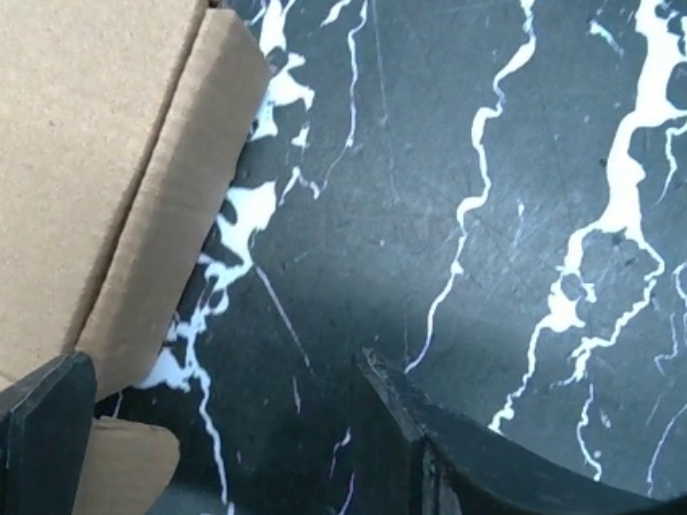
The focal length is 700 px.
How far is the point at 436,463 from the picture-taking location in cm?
8.6

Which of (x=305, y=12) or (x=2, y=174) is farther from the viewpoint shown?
(x=305, y=12)

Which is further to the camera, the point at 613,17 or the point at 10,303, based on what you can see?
the point at 613,17

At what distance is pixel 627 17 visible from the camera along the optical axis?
194mm

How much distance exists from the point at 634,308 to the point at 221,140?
4.46 inches

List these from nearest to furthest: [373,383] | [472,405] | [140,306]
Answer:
[373,383] < [140,306] < [472,405]

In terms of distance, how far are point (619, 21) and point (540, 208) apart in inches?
2.05

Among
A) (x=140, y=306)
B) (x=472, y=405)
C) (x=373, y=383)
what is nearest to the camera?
(x=373, y=383)

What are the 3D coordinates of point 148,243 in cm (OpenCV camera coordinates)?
(-4.2, -0.3, 14.8)

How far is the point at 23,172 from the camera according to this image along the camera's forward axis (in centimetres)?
14.1

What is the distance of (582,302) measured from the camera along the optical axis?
0.190 metres

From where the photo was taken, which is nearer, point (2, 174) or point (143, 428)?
point (2, 174)

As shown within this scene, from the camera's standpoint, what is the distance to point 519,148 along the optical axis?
19.3cm

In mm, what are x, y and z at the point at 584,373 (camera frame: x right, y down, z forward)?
(61, 30, 189)

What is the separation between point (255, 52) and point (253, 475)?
0.112m

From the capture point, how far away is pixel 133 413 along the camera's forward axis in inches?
7.62

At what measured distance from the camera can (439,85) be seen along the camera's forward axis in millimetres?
195

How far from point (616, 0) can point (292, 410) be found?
137 mm

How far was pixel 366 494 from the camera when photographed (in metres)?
0.124

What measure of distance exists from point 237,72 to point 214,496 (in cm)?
11.4

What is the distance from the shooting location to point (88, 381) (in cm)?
13.6

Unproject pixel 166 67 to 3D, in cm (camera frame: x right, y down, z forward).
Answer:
(-3.7, -3.9, 14.2)
